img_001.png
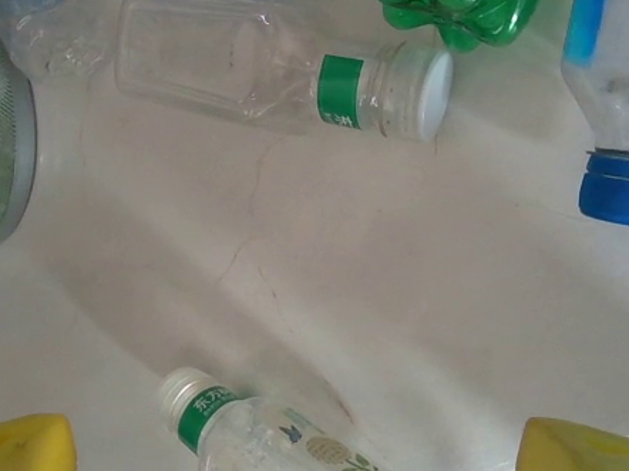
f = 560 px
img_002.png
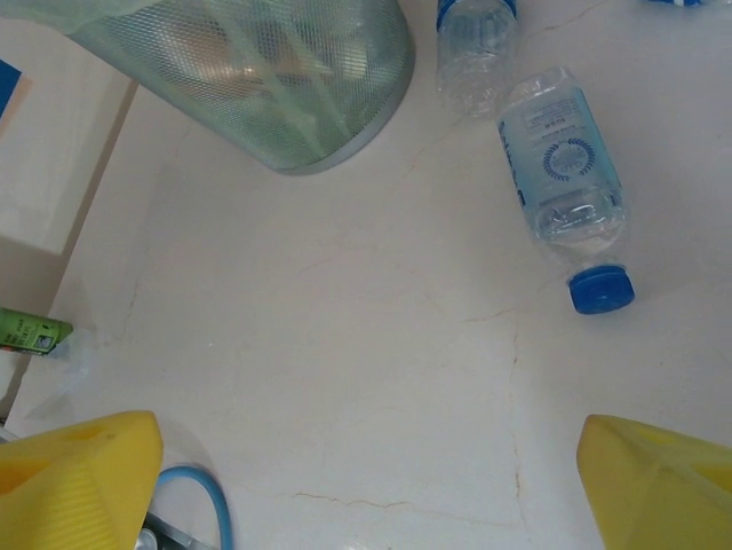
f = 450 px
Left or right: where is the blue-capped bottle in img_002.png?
right

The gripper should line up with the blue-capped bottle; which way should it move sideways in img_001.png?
left

